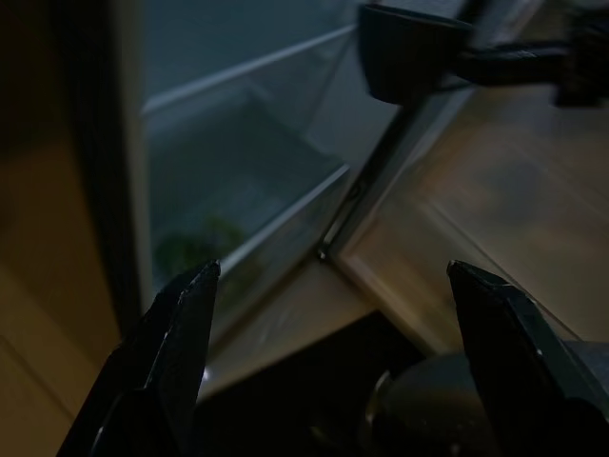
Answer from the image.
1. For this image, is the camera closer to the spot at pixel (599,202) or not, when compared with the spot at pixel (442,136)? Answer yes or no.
yes
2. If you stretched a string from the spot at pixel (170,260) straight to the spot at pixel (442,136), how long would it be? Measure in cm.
about 48.1 cm
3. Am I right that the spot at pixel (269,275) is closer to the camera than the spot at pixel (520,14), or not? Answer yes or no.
no
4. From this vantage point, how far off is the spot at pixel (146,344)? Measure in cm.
about 7.2 cm
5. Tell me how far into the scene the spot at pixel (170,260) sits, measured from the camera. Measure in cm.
about 63.5 cm
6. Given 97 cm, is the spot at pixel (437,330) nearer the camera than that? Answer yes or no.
yes
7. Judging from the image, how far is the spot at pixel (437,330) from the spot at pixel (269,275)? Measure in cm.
about 36.4 cm
